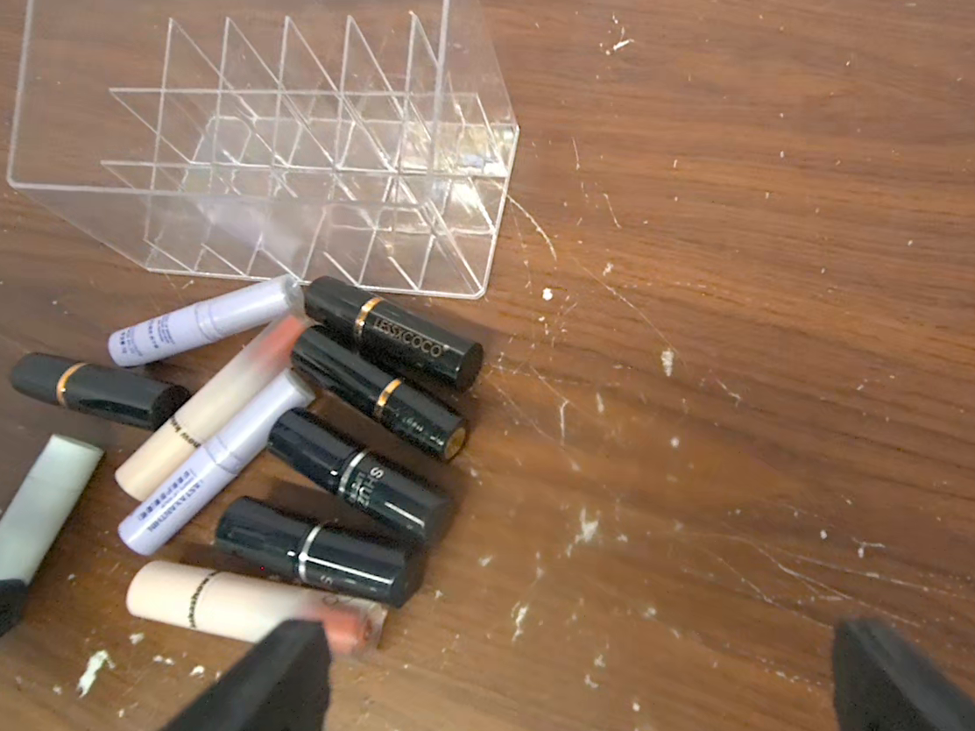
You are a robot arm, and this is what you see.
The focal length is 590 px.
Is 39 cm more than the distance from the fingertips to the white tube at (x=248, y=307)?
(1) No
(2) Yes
2

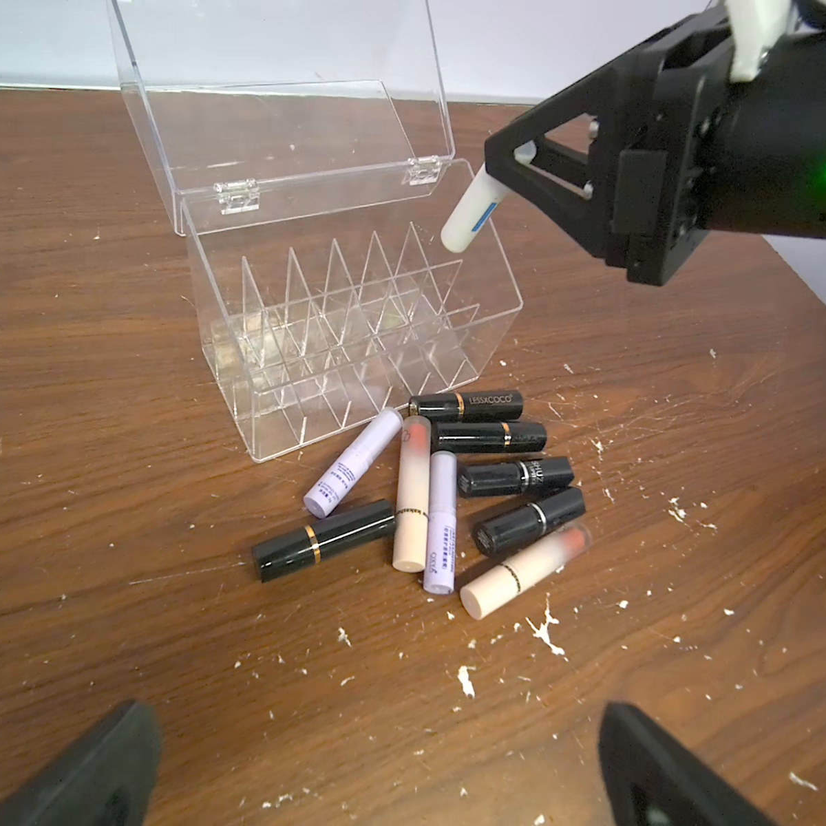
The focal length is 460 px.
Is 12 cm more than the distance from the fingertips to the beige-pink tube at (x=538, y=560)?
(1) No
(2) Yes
1

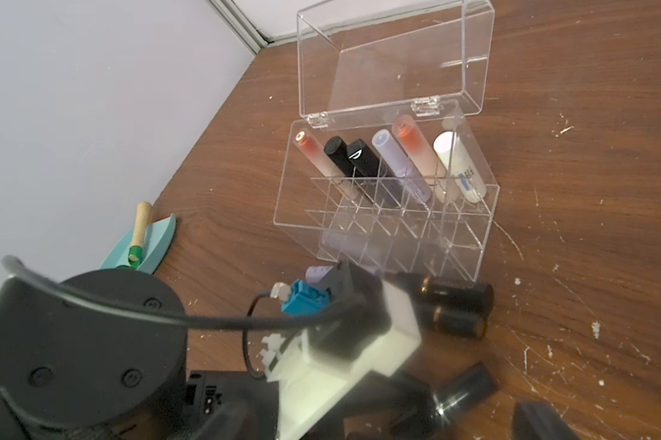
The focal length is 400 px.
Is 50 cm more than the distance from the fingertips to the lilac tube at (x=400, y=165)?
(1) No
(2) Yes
2

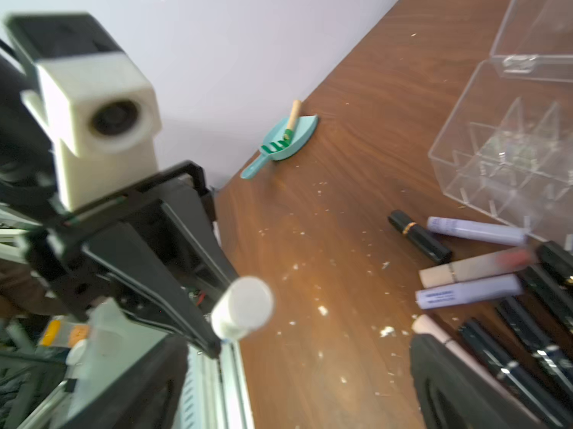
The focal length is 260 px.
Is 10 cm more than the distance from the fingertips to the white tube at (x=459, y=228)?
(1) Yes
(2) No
2

